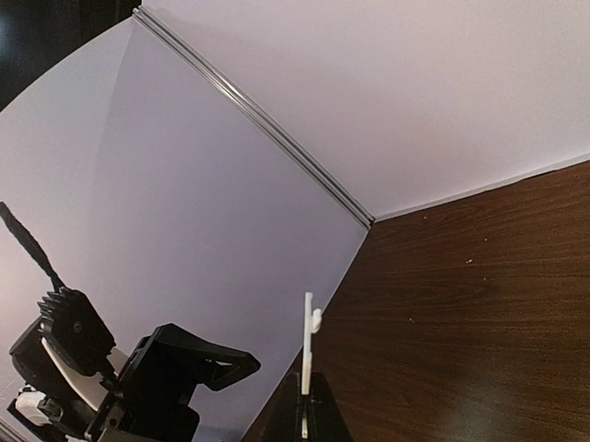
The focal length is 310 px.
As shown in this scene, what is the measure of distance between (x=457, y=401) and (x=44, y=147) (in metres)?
0.898

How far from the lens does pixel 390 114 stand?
601 mm

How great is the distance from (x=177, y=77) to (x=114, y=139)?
238 mm

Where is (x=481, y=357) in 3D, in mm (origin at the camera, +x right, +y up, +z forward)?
(237, -181, 332)

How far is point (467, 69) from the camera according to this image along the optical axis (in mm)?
432

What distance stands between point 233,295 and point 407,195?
482 mm

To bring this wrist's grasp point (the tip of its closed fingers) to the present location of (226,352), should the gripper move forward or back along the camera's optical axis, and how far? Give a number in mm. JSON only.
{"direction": "forward", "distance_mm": 89}

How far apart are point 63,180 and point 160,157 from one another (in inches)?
9.43

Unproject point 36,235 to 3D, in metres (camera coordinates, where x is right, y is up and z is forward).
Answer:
(-0.559, -0.034, 0.500)

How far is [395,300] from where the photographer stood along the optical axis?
0.558 metres

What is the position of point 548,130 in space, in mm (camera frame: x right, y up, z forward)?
(431, 154, 408)

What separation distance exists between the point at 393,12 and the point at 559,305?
0.503 metres

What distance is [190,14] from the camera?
64.4cm

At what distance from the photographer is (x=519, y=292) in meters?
0.350

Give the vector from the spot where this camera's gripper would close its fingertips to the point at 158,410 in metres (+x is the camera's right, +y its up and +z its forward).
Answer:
(-0.102, -0.081, 0.085)

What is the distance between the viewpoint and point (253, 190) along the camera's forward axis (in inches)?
30.18

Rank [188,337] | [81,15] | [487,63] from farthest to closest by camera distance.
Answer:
[81,15], [487,63], [188,337]

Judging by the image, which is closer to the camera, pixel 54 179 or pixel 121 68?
pixel 54 179

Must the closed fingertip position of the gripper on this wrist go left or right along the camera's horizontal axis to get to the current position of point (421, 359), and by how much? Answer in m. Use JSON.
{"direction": "right", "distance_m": 0.180}

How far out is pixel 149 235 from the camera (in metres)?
0.626

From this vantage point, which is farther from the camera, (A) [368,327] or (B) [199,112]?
(B) [199,112]

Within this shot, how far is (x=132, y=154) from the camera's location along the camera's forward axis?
2.091 feet

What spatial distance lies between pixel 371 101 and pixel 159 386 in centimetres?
60.2

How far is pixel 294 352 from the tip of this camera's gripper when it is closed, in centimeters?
68.4

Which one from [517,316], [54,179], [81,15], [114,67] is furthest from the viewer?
[81,15]

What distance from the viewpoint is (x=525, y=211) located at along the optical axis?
0.431 meters

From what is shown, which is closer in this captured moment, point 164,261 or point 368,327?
point 368,327
